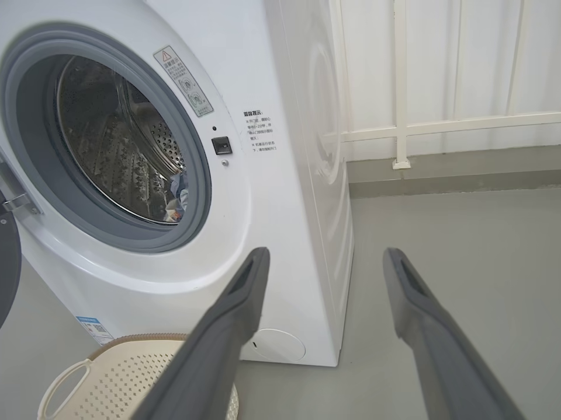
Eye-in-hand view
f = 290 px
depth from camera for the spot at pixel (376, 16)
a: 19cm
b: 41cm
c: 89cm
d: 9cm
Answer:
c: 89cm
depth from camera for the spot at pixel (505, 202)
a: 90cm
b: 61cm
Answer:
a: 90cm
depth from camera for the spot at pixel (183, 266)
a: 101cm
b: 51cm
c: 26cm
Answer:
b: 51cm
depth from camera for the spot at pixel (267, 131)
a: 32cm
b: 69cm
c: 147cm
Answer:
a: 32cm
